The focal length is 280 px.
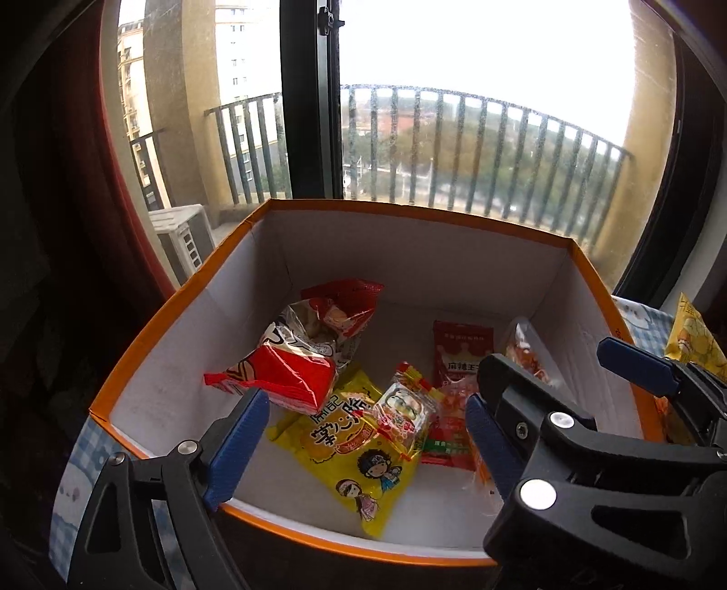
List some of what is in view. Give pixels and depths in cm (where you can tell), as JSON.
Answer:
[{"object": "red sachet", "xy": [461, 352], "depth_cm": 23.6}, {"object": "red-and-white bag", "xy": [295, 358], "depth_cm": 16.1}, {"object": "small clear candy packet", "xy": [404, 411]}, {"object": "yellow cartoon packet", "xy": [358, 449], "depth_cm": 16.1}]

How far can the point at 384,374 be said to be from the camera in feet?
0.77

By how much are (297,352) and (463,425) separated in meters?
0.13

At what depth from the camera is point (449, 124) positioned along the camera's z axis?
39.4 centimetres

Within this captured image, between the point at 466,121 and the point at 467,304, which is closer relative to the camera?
the point at 467,304

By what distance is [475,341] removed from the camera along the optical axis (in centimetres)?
24.5

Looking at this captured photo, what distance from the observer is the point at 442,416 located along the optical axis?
19.0 cm

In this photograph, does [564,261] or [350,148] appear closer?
[564,261]

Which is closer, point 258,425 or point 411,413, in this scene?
point 258,425

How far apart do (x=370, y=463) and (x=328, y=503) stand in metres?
0.04

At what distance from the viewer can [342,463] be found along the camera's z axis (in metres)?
0.15

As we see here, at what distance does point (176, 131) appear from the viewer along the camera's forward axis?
1.41 metres

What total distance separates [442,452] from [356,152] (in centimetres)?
51.1

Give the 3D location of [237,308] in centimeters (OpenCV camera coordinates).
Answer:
(-10.4, -0.6, 20.7)

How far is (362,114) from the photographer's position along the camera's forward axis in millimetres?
411

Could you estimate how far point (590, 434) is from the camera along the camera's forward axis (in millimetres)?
49

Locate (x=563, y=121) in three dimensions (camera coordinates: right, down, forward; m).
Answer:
(0.353, -0.352, 0.316)

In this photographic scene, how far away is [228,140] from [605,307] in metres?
2.43
